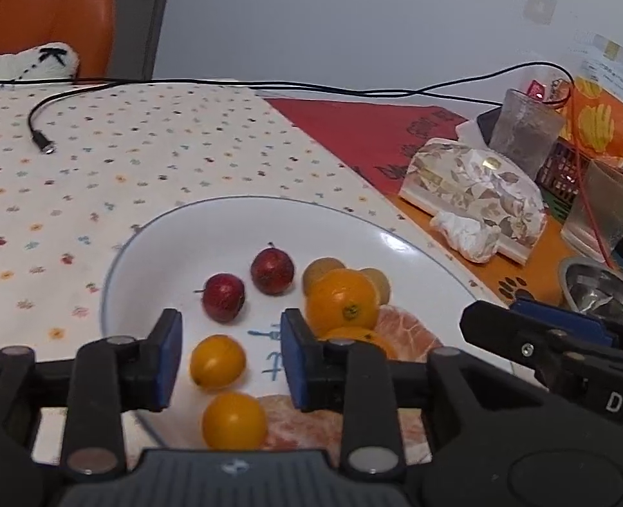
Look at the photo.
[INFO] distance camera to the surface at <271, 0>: 46.5 inches
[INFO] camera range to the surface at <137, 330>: 7.6 inches
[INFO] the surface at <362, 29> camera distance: 39.4 inches
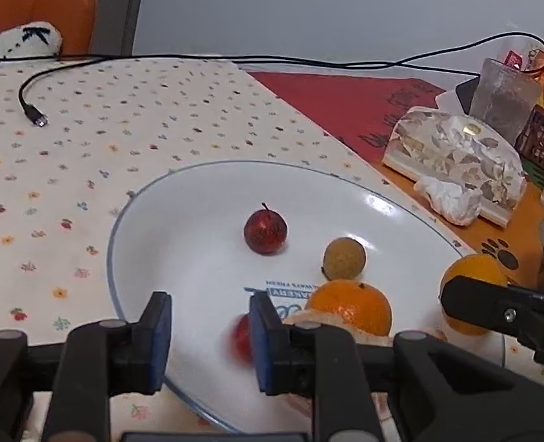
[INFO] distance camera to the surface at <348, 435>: 2.6 inches
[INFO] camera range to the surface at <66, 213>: 10.7 inches
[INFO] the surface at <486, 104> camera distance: 19.2 inches
